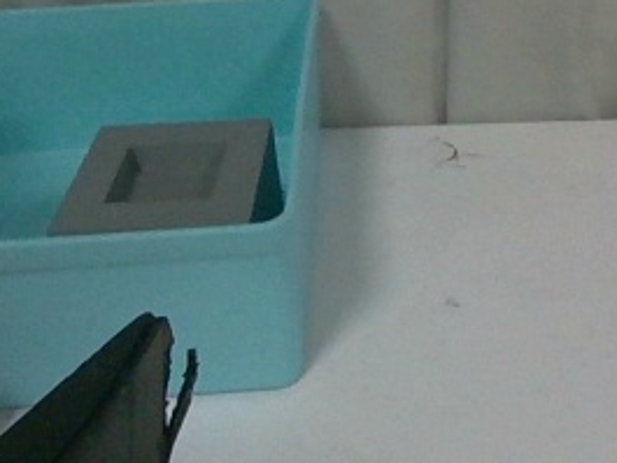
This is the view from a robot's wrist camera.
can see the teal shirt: no
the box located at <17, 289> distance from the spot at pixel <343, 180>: 22.7 centimeters
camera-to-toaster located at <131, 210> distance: not found
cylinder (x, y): can't see any cylinder
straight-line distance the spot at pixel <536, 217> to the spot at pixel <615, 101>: 12.7 centimeters
